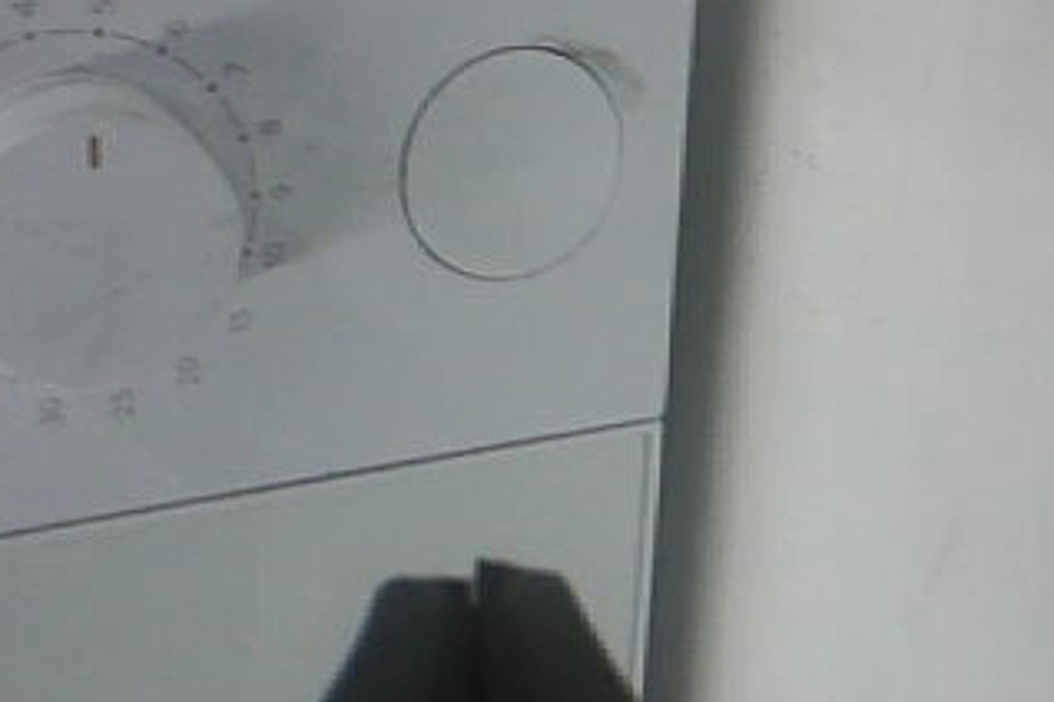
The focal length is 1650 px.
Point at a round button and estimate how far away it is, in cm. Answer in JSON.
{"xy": [512, 147], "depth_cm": 23.4}
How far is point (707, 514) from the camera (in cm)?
28.7
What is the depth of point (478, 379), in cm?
24.6
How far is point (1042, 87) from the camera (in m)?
0.202
